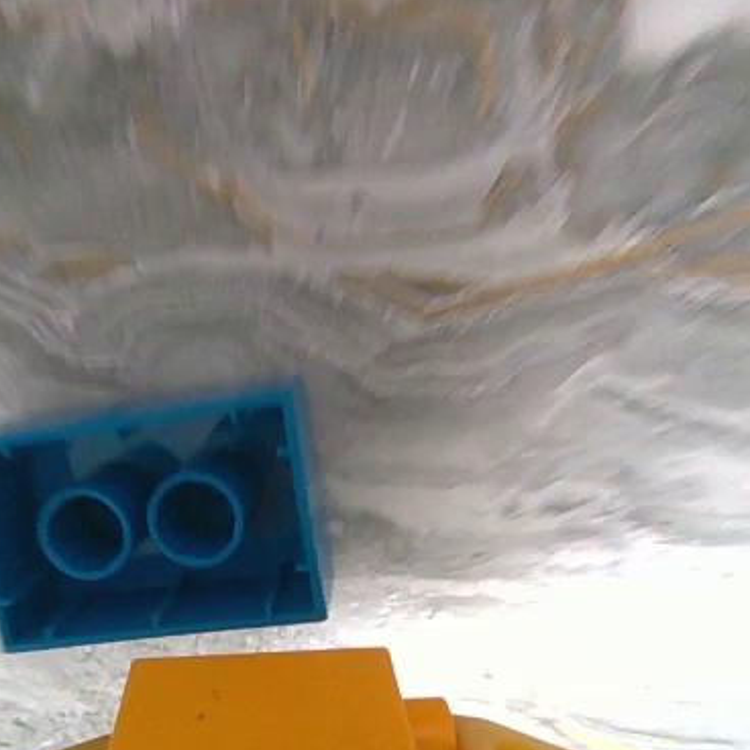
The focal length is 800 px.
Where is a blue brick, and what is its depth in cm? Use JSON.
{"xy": [164, 518], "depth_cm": 11.7}
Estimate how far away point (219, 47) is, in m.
0.114
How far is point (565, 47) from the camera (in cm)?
10.8
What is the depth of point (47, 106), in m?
0.119
